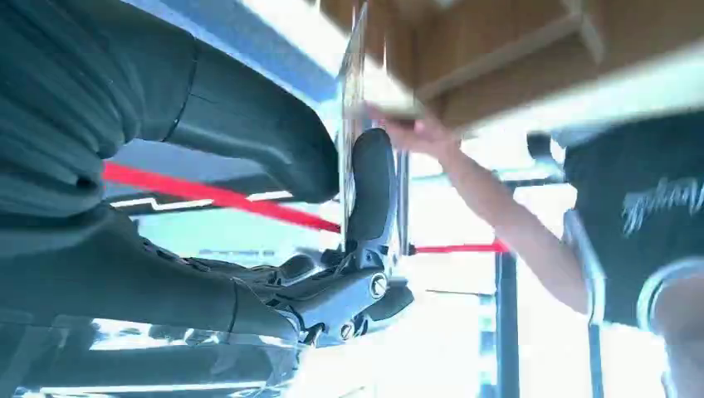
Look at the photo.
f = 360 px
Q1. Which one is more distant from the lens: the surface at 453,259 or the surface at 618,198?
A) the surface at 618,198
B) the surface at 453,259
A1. B) the surface at 453,259

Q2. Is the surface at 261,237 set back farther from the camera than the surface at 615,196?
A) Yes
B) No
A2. A) Yes

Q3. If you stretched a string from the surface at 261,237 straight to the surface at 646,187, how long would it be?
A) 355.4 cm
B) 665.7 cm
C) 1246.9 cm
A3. A) 355.4 cm

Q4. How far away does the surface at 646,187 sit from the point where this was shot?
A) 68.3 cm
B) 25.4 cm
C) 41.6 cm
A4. A) 68.3 cm

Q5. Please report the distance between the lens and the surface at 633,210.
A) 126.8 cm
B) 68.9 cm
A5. B) 68.9 cm

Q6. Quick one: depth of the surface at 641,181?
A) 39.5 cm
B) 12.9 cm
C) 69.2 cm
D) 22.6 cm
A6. C) 69.2 cm

